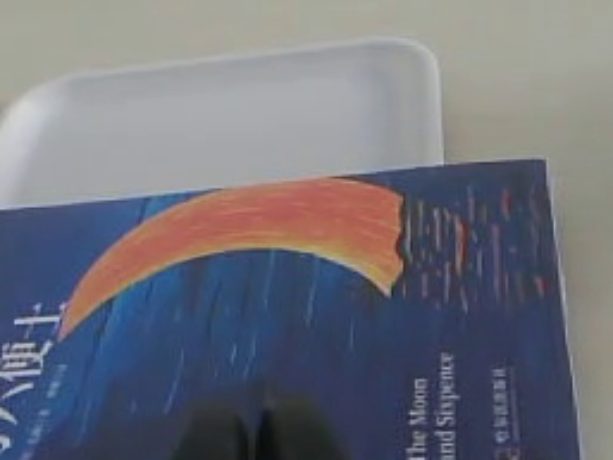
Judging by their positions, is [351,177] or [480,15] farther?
[480,15]

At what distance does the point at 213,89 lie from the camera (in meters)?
0.525

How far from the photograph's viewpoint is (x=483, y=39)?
524 mm

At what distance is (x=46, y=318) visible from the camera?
1.297 feet

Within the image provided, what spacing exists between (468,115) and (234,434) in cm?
38.5

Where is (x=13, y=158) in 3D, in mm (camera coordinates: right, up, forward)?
(-128, 31, 508)

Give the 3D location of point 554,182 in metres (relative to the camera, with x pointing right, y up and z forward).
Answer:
(0.091, 0.018, 0.438)

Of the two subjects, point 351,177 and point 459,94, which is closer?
point 351,177

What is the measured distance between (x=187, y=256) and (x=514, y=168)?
117 mm

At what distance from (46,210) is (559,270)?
0.196 meters

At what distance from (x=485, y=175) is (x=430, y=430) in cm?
11.5

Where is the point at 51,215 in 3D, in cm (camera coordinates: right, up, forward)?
(-9.7, 0.5, 44.5)

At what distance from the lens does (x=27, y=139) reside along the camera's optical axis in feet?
1.703

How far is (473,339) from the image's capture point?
34.9 centimetres

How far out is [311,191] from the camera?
0.420 metres

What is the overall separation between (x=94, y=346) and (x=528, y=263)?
5.52 inches

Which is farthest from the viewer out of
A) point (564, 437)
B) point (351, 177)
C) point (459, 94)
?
point (459, 94)

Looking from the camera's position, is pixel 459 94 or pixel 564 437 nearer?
pixel 564 437

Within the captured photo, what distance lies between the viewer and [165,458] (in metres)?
0.335

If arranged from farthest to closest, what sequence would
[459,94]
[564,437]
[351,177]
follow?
[459,94] > [351,177] > [564,437]

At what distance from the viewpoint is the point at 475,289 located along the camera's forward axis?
0.365 m

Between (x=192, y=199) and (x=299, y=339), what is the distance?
9.2 cm

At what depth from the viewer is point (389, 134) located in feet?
1.555
